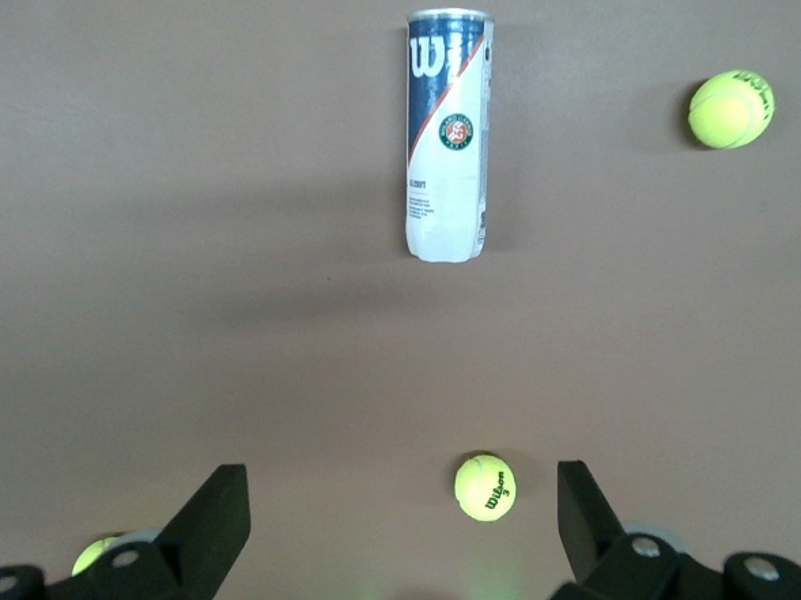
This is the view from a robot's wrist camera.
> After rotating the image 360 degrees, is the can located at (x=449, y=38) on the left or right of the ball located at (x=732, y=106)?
left
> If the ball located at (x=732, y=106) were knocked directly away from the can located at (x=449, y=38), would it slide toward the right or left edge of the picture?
right
